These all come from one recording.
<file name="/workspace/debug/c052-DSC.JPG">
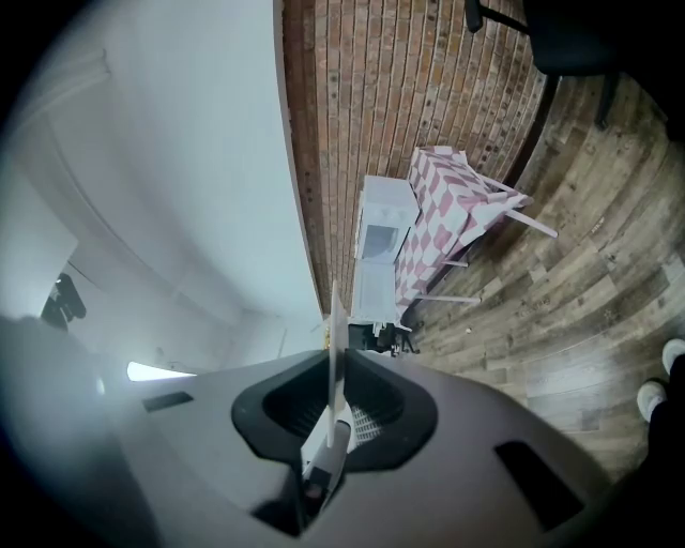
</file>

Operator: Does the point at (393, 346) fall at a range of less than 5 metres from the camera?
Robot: yes
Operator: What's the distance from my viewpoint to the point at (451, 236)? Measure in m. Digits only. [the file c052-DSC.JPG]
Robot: 0.46
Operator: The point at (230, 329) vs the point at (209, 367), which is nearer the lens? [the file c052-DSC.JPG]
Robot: point at (209, 367)
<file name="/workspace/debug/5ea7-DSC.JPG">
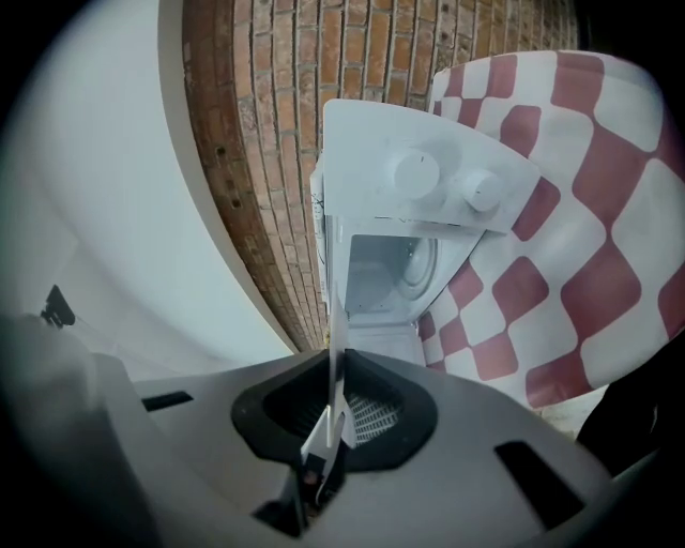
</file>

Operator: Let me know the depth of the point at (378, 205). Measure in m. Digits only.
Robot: 0.14
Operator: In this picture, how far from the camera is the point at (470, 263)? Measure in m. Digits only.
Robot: 0.24
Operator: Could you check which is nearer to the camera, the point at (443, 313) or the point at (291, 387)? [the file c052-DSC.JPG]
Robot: point at (291, 387)
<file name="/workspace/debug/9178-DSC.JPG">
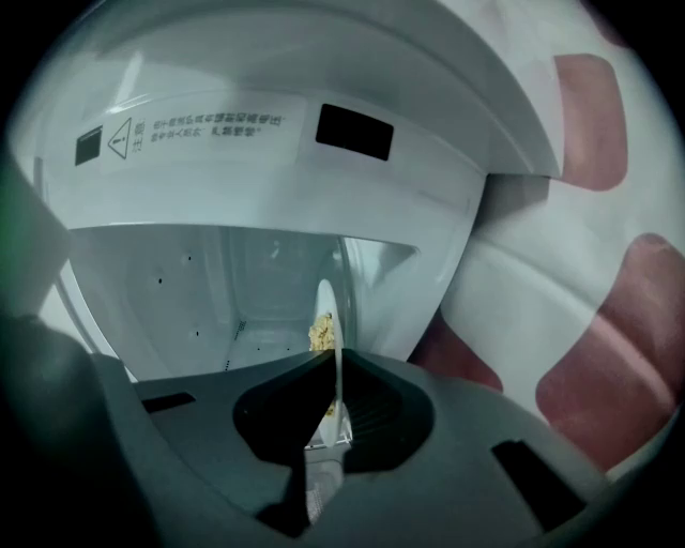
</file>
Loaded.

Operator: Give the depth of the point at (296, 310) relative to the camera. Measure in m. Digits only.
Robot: 0.36
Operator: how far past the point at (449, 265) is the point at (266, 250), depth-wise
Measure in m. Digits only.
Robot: 0.22
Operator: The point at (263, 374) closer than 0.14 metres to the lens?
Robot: yes
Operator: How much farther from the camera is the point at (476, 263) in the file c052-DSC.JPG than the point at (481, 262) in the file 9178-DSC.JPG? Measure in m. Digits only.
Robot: 1.06
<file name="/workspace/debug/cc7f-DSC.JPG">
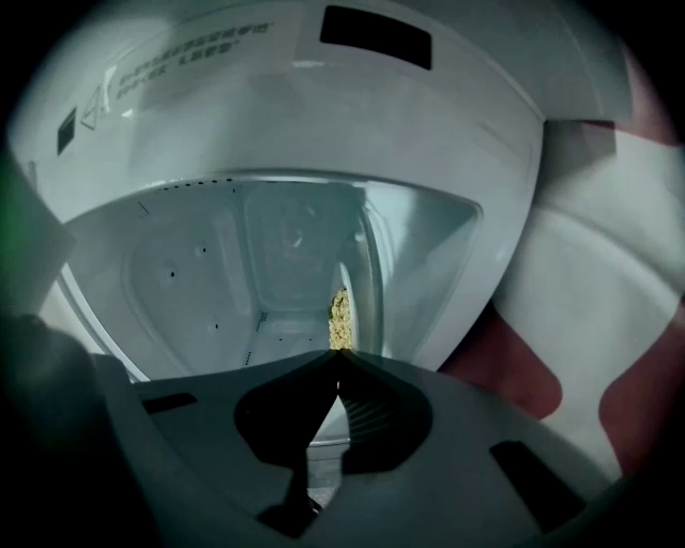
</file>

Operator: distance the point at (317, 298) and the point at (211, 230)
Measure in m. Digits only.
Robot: 0.24
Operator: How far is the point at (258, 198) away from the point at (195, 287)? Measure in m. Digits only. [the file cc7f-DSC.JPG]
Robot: 0.17
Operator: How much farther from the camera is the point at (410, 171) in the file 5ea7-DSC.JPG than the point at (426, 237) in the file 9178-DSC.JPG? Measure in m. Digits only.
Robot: 0.05
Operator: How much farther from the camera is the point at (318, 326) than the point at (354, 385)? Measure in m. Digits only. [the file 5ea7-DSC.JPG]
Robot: 1.29
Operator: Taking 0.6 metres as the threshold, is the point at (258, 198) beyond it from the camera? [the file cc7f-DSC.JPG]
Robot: no
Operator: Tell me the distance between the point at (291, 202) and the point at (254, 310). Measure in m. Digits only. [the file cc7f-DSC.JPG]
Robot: 0.25
